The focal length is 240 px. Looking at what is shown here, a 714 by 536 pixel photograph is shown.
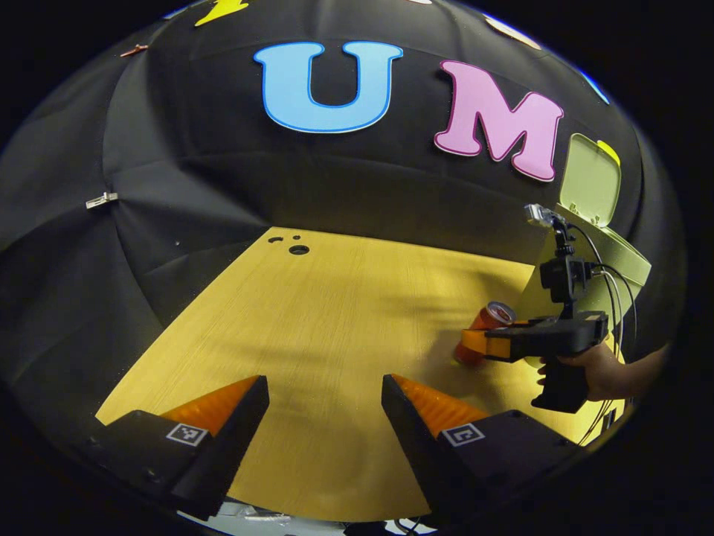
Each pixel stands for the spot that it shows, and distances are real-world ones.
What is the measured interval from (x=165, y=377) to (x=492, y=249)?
85.1 cm

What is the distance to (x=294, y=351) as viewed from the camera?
333 millimetres

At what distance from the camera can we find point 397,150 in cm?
48.0

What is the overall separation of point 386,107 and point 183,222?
63.2 cm

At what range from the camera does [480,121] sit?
0.394 metres

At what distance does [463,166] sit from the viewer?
0.486m

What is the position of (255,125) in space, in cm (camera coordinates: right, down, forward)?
(-22.1, -38.7, 43.0)

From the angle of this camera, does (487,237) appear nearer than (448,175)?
No

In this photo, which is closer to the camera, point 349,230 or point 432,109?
point 432,109

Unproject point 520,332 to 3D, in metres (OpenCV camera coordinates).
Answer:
(0.193, 0.080, 0.220)

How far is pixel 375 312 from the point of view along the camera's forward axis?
0.440 metres

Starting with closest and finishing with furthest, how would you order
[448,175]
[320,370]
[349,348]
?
[320,370] < [349,348] < [448,175]

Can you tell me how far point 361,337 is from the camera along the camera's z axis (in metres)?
0.379

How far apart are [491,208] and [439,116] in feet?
0.973

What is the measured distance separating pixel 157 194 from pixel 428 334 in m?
0.759

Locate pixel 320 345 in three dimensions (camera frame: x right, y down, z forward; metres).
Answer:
(-0.054, 0.138, 0.354)

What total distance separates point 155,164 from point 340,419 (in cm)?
76.3

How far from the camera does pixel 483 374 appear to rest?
1.058 ft

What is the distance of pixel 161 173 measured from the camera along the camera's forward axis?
432 millimetres

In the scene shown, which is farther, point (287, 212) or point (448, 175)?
point (287, 212)

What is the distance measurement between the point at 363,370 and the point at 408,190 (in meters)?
0.463

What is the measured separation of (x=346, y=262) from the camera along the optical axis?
58.9cm

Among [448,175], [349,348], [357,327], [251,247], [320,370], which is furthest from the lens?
[251,247]
